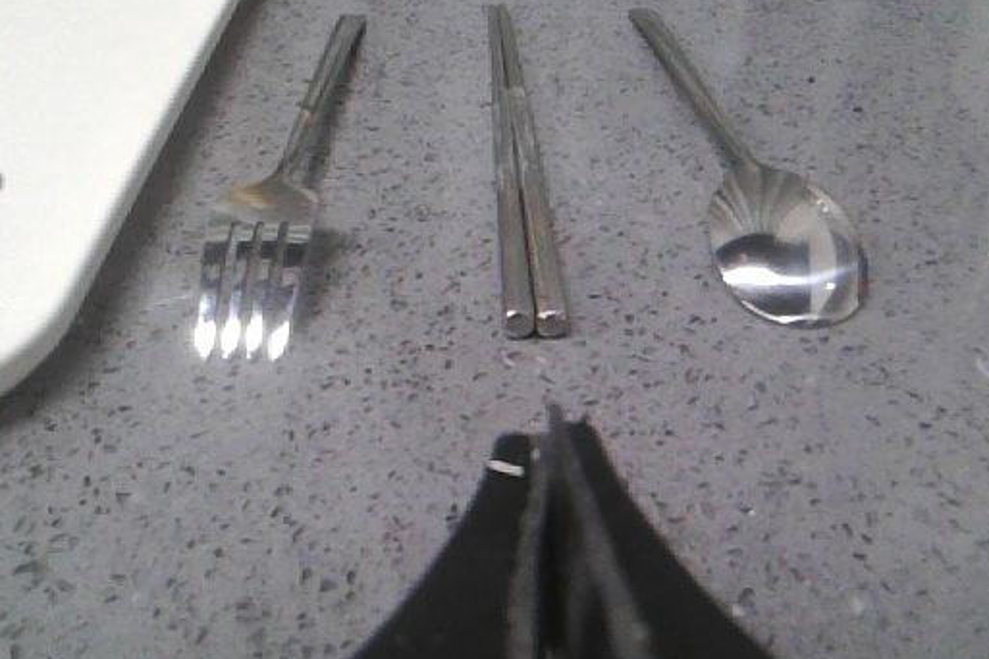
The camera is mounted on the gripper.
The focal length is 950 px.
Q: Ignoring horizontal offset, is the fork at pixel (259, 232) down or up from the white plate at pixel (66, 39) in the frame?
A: Down
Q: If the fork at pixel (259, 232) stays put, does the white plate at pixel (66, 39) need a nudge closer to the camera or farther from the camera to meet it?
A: Closer
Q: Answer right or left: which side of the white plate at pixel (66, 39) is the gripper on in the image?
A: Right
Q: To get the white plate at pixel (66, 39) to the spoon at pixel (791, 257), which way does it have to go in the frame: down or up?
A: Down
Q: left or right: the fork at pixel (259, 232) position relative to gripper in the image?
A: Left
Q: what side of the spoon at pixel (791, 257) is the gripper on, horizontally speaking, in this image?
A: Left
